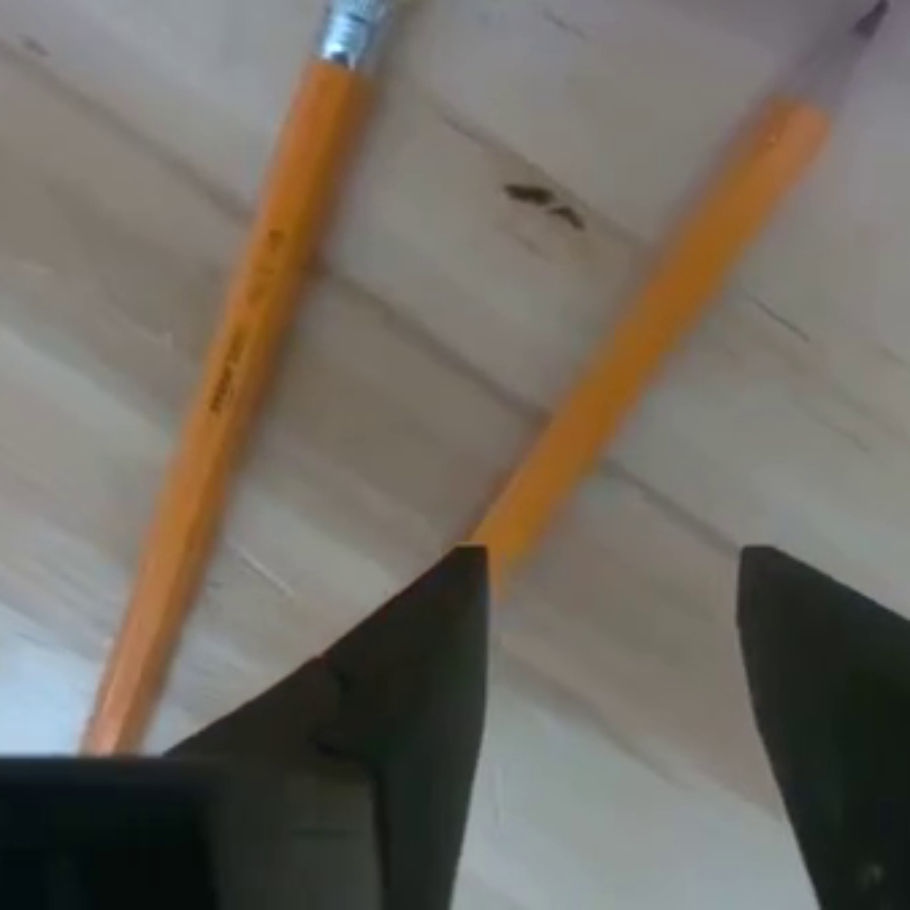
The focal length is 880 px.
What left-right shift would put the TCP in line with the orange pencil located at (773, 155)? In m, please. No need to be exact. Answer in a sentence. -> Lining my fingers up with the orange pencil located at (773, 155) takes a sideways move of 0.02 m right.
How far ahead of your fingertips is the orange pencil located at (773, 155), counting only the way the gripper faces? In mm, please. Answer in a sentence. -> The remaining forward travel before the fingers are even with the orange pencil located at (773, 155) is 15 mm.
